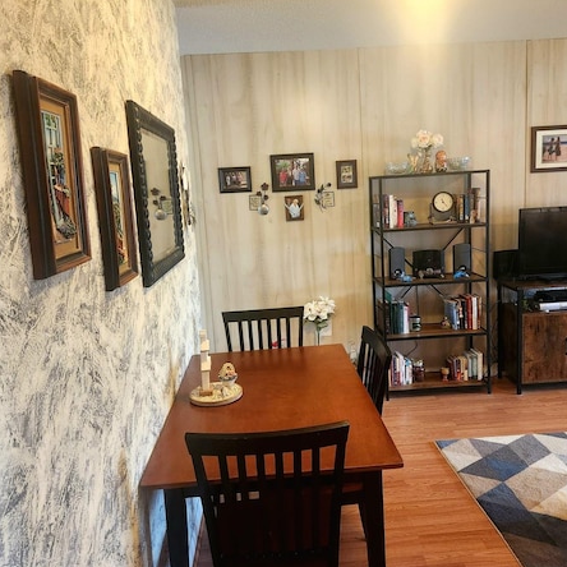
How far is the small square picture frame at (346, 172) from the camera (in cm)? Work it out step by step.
Opposite edges: (346, 160), (346, 189)
Real span ≈ 23.7 cm
Span in the image = 189 - 160 = 29 px
Focal length ≈ 500 px
Distance from the camera = focal length * real span / span in the image = 500 * 23.7 / 29 = 408.6 cm
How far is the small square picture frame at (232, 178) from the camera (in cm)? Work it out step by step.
Opposite edges: (218, 179), (251, 179)
Real span ≈ 26.7 cm
Span in the image = 251 - 218 = 33 px
Distance from the camera = focal length * real span / span in the image = 500 * 26.7 / 33 = 404.5 cm
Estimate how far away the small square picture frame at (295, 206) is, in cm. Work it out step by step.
Opposite edges: (294, 195), (294, 221)
Real span ≈ 21.2 cm
Span in the image = 221 - 195 = 26 px
Distance from the camera = focal length * real span / span in the image = 500 * 21.2 / 26 = 407.7 cm
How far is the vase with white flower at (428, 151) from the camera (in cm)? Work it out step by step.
Opposite edges: (423, 129), (423, 172)
Real span ≈ 33.6 cm
Span in the image = 172 - 129 = 43 px
Distance from the camera = focal length * real span / span in the image = 500 * 33.6 / 43 = 390.7 cm
